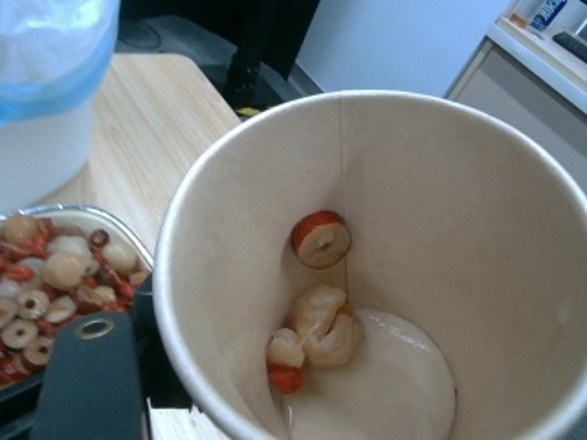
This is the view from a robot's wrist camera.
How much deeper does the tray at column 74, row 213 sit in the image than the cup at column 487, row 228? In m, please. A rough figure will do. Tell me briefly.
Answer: 0.17 m.
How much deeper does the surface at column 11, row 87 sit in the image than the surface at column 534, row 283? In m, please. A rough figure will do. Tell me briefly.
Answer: 0.20 m.
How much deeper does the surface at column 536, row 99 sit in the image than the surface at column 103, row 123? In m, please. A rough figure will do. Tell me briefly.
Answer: 0.66 m.
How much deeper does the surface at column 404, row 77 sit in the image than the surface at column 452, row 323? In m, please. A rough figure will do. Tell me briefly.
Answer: 1.38 m.
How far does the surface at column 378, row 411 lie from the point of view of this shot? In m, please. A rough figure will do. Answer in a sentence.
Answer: The surface at column 378, row 411 sits about 0.14 m away.
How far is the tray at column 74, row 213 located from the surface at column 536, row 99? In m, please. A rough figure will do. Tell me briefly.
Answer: ~1.34 m
